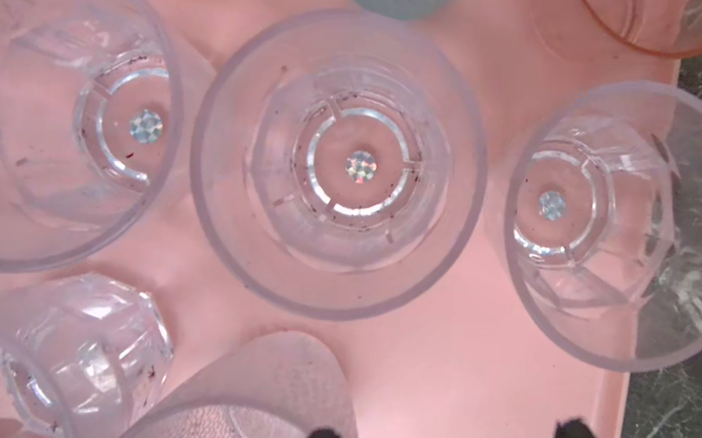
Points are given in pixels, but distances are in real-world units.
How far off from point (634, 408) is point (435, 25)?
0.653 feet

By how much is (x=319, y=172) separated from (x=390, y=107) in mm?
42

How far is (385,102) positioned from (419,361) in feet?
0.369

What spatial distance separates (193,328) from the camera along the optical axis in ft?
0.835

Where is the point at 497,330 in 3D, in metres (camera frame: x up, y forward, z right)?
(-0.048, 0.245, 0.070)

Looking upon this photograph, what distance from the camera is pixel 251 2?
23.7 cm

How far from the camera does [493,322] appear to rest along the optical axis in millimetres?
245

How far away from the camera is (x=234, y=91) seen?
0.528ft

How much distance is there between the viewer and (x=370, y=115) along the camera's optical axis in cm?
23.9

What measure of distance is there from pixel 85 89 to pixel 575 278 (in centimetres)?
22.9

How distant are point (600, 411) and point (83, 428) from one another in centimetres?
20.6

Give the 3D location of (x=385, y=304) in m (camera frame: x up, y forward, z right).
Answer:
(-0.023, 0.158, 0.011)

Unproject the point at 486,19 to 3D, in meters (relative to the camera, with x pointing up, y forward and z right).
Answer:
(0.087, 0.231, 0.064)

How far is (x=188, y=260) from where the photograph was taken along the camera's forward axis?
25.1 centimetres

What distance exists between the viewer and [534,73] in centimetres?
23.2

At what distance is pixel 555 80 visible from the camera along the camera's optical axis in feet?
0.759

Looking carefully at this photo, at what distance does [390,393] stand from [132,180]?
0.143 metres

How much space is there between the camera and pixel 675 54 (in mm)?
154
